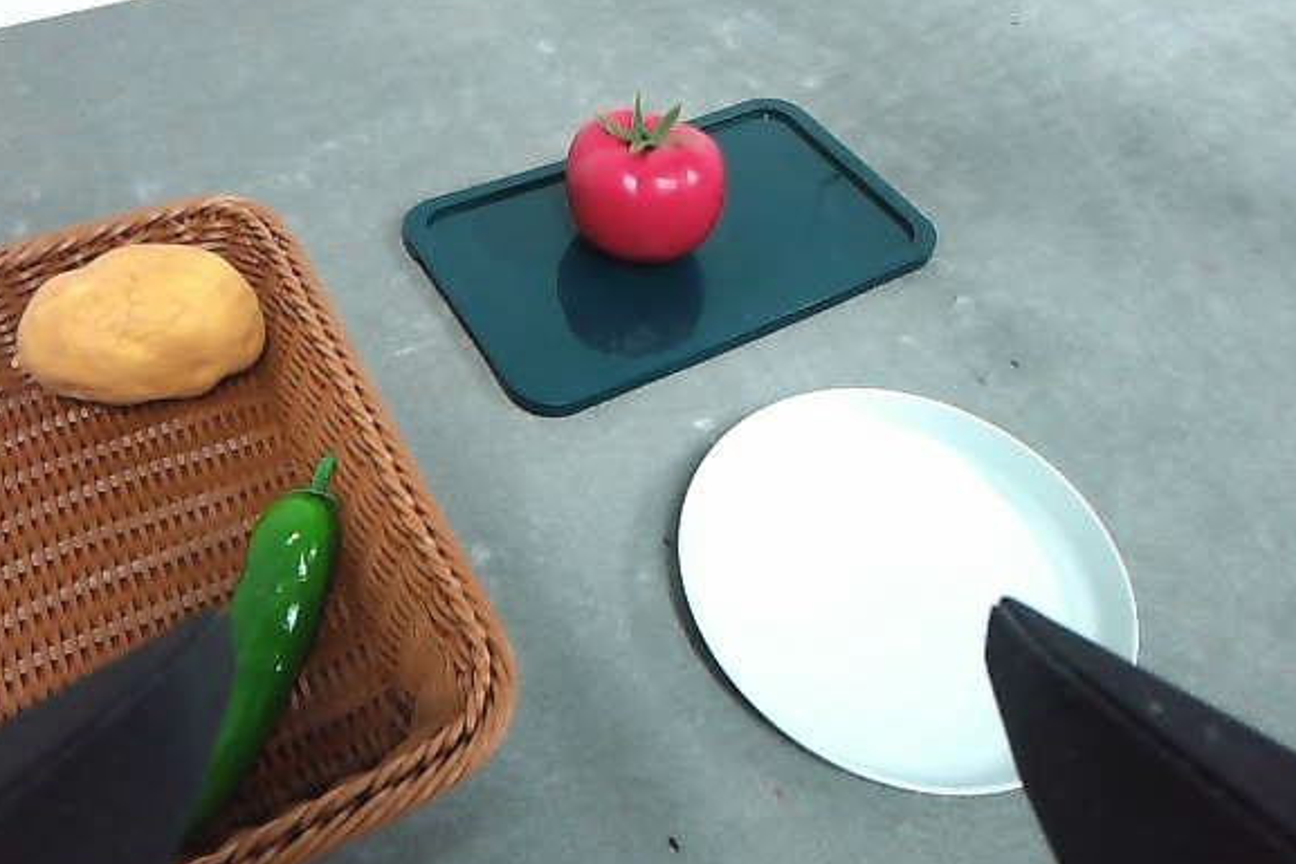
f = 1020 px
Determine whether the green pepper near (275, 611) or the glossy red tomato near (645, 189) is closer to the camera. The green pepper
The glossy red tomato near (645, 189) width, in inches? About 3.2 in
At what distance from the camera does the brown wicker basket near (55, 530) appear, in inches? About 16.1 in
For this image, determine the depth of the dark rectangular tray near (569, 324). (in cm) About 51.4 cm
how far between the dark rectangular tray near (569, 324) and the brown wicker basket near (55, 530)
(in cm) About 24.3 cm
